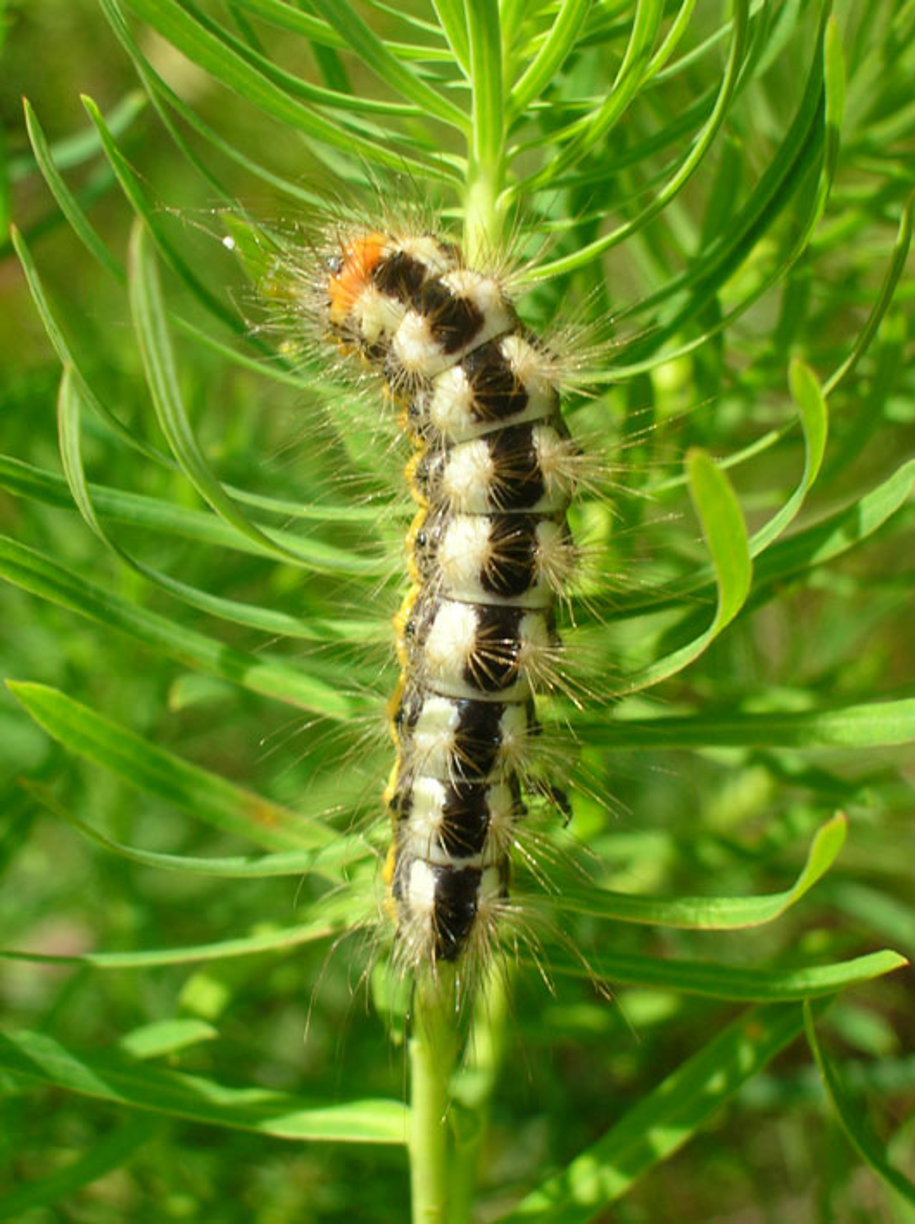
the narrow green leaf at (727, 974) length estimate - 17 mm
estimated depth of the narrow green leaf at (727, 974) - 88 mm
